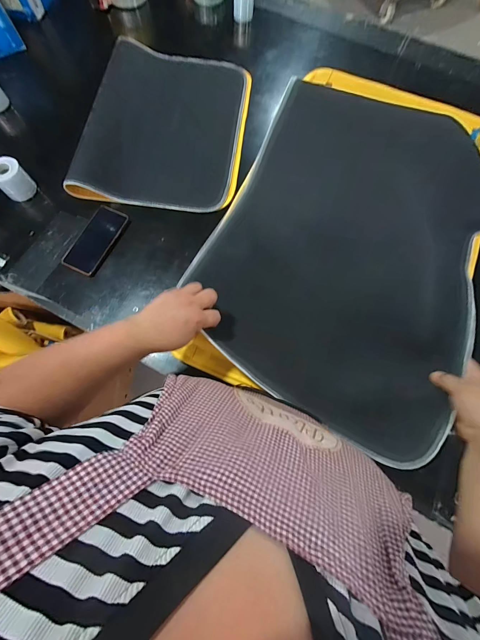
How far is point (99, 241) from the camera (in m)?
0.63
